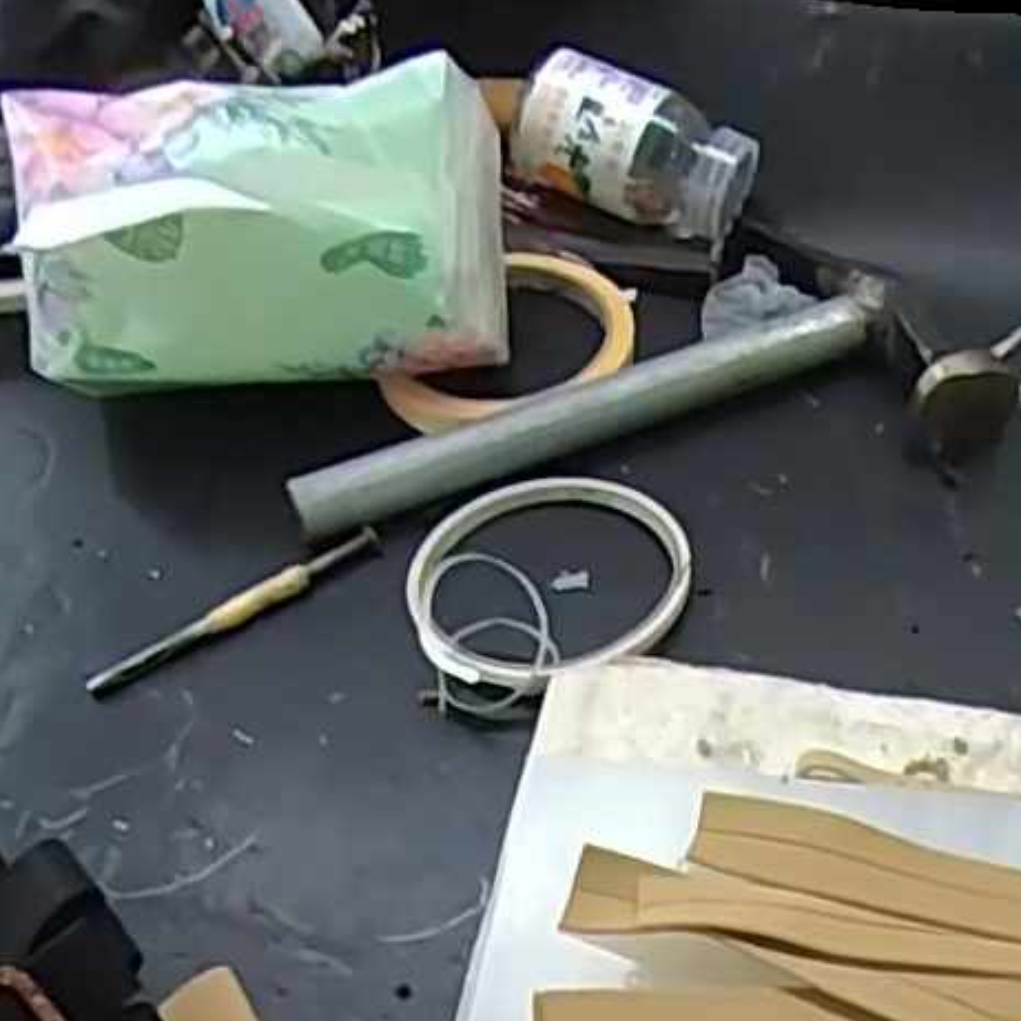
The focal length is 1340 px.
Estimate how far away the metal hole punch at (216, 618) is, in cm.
40.2
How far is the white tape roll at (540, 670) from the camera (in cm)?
40.3
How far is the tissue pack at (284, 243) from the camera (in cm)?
44.3
